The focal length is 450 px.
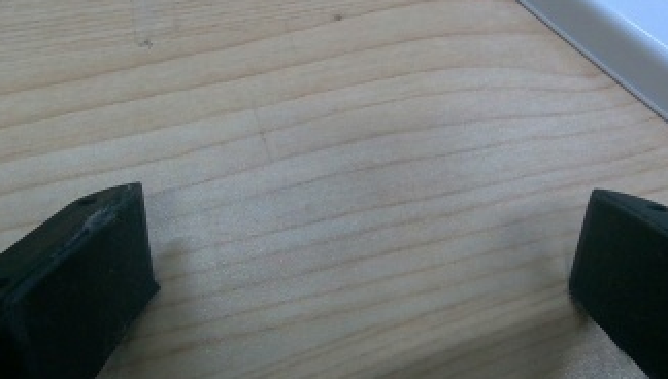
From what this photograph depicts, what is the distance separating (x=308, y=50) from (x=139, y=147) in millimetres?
52

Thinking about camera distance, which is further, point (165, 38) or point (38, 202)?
point (165, 38)

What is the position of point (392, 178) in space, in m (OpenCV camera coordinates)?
(0.014, -0.003, 0.108)

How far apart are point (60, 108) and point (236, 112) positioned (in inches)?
1.79

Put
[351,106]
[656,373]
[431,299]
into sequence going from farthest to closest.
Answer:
[351,106] → [431,299] → [656,373]

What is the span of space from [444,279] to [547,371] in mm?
27

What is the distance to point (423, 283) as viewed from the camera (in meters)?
0.098

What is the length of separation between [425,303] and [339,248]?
22 millimetres

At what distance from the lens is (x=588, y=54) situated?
0.417 ft

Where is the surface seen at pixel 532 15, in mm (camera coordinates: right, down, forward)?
(59, -51, 133)

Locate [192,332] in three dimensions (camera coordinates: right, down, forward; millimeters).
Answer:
(-29, 30, 91)

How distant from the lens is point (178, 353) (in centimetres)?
8.9

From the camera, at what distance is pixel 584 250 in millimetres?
85

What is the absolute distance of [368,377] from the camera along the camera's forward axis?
0.291 ft

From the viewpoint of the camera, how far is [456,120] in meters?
0.116

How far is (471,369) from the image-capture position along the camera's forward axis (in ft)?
0.296

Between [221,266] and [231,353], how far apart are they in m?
0.018

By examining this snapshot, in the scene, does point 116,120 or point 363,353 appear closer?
point 363,353

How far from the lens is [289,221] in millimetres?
103

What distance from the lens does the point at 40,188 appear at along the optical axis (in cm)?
10.3

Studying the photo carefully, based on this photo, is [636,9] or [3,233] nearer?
[3,233]

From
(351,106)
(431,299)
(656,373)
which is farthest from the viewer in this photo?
(351,106)

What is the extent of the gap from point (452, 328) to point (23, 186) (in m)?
0.103
